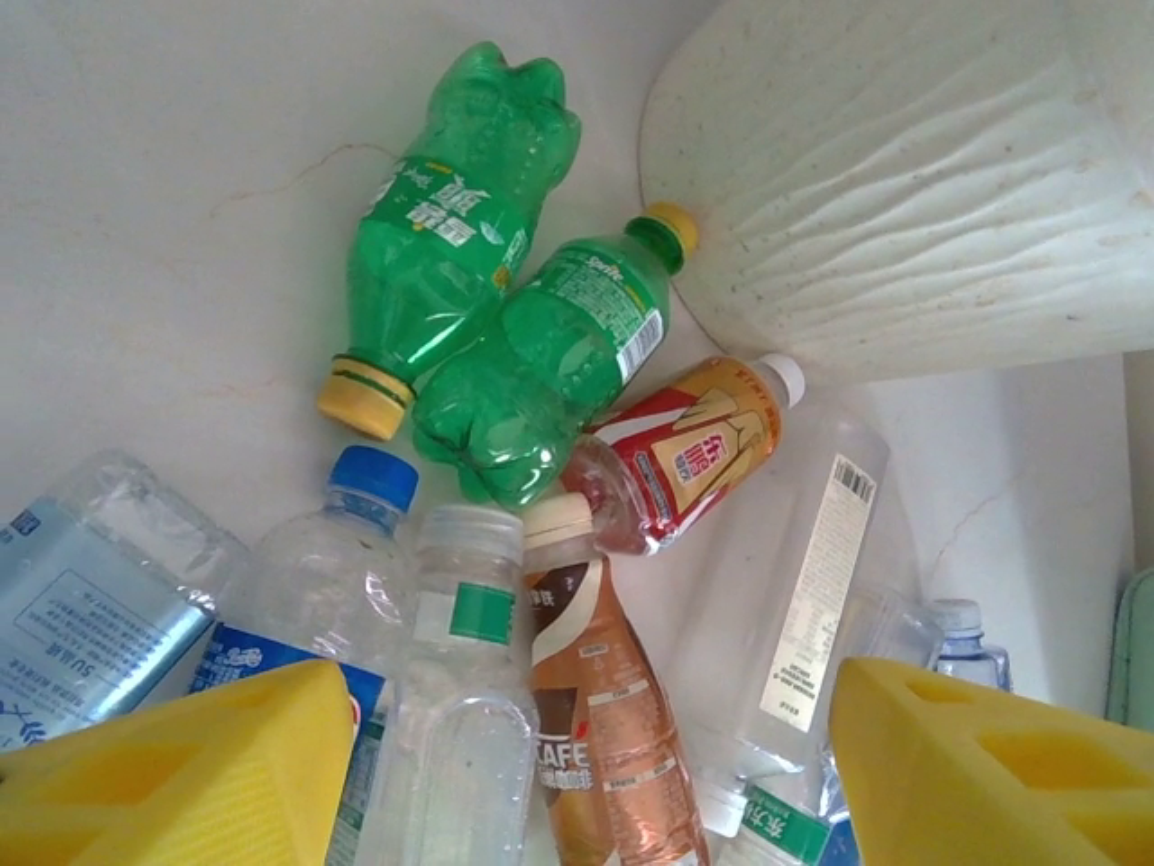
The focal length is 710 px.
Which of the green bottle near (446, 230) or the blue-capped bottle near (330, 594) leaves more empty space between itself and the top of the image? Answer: The blue-capped bottle.
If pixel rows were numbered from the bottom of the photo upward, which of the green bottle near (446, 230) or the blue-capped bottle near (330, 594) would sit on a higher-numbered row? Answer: The green bottle.
